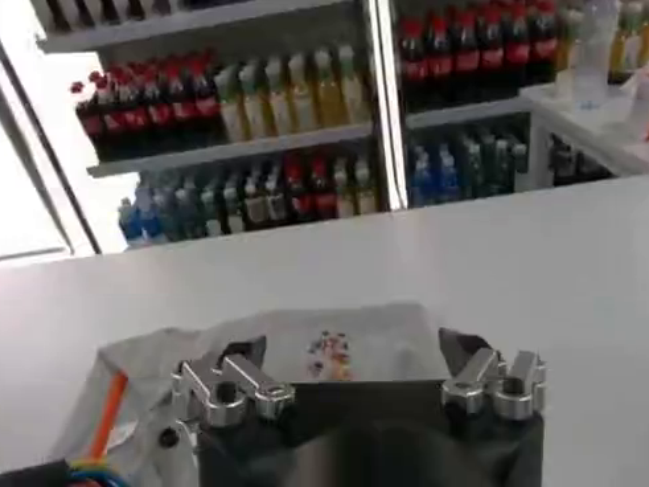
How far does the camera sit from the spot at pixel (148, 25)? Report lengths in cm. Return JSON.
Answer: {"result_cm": 118.9}
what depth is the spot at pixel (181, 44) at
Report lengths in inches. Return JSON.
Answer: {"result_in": 59.1}
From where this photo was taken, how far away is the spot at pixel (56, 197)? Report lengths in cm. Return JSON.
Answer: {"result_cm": 215.6}
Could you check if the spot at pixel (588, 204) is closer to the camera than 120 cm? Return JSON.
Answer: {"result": true}
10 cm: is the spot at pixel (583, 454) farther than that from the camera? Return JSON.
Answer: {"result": true}
